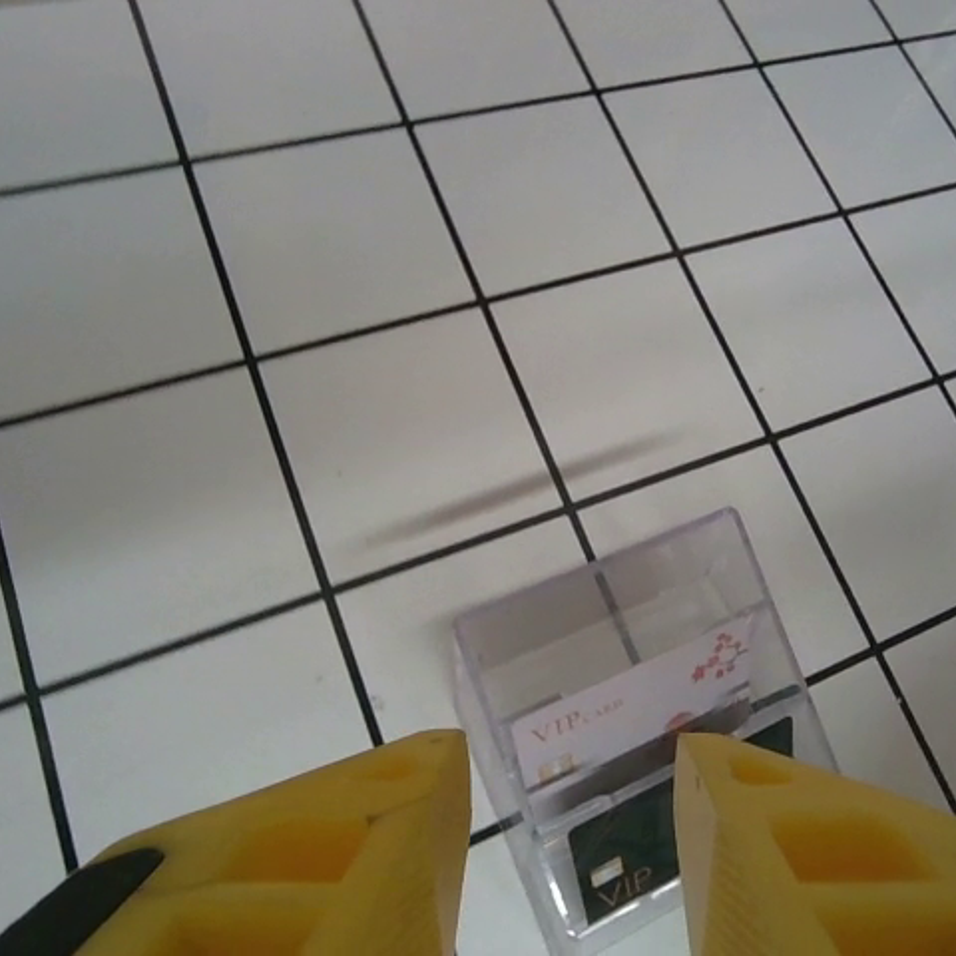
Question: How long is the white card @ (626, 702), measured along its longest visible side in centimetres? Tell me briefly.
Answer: In the real world, the longest dimension of the white card @ (626, 702) is about 8.5 cm.

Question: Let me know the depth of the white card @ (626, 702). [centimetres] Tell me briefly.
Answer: The white card @ (626, 702) lies at roughly 24.9 cm from the camera.

